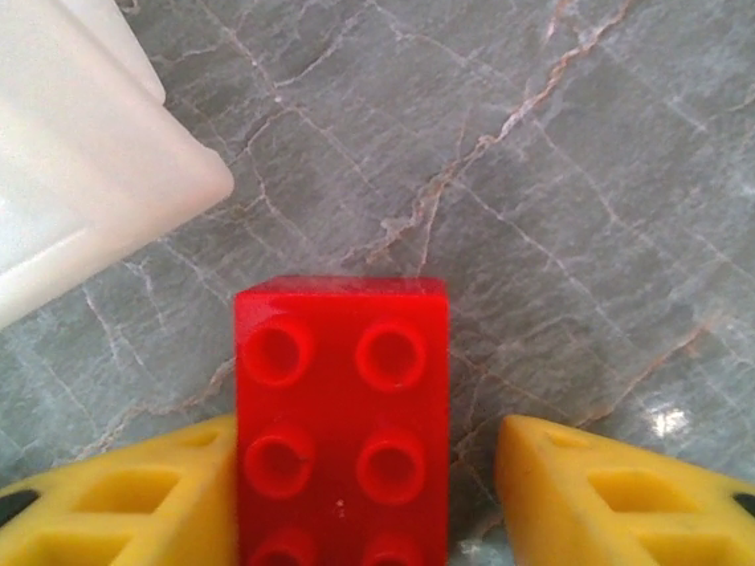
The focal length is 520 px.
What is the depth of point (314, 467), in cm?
7.3
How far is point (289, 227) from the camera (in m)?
0.094
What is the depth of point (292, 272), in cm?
9.5
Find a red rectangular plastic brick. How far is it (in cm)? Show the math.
Pixel: (342, 366)
Opposite edges: (239, 421), (447, 421)
Size in pixels = 447 − 239 = 208 px
Actual size ≈ 3.0 cm
Depth = focal length × actual size ÷ size in pixels = 520 × 3.0 ÷ 208 = 7.5 cm
